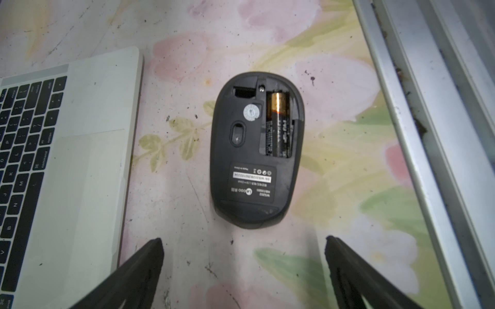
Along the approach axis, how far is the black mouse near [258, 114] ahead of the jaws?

4.5 centimetres

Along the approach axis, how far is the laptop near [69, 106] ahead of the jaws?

11.7 centimetres

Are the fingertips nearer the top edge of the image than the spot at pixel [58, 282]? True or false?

true

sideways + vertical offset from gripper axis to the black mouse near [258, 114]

right by 0.9 centimetres, up by 5.8 centimetres

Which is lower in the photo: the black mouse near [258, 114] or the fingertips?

the fingertips

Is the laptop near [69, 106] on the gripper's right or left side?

left

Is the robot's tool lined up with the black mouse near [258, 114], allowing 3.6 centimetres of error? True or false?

false

